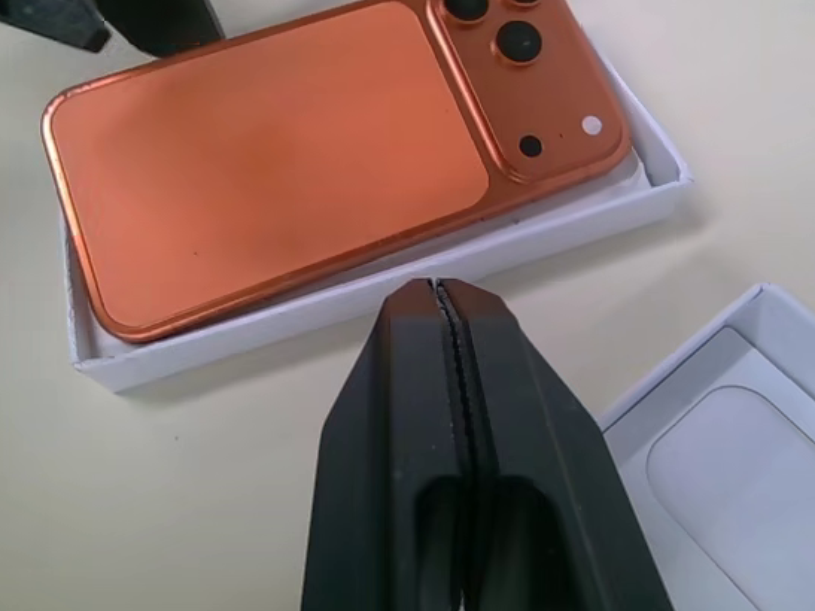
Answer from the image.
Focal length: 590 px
Query: What distance separates the orange phone at column 447, row 84 from the white box at column 639, row 192 in inches?
Result: About 3 inches apart.
Query: Could you tell me how long the orange phone is in the real world in inches?
Result: I'd guess 7 inches.
Query: Guess how far the white box at column 639, row 192 is from the lens. (in inches)
Result: Close to 7 inches.
